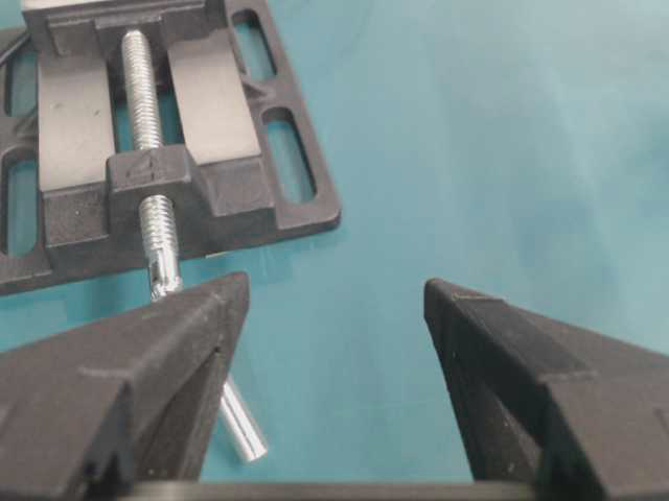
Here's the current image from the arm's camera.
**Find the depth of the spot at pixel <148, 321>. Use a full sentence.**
The distance between the lens and the spot at pixel <148, 321> is 10.5 cm.

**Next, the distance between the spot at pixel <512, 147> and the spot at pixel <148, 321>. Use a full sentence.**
The direct distance between the spot at pixel <512, 147> and the spot at pixel <148, 321> works out to 28.8 cm.

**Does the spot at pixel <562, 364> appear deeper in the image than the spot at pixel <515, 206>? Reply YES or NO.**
NO

